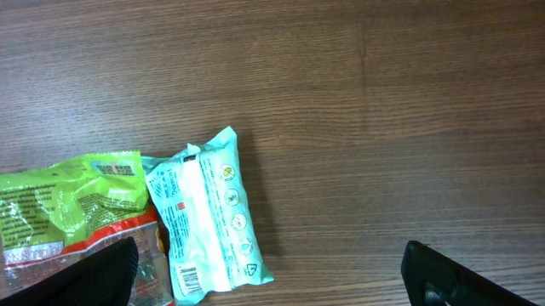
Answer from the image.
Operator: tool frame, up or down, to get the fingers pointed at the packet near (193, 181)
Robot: Down.
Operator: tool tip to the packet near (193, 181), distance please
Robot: 12.6 cm.
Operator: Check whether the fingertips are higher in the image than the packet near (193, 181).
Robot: No.
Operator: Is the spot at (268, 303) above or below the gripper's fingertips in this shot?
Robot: Below.
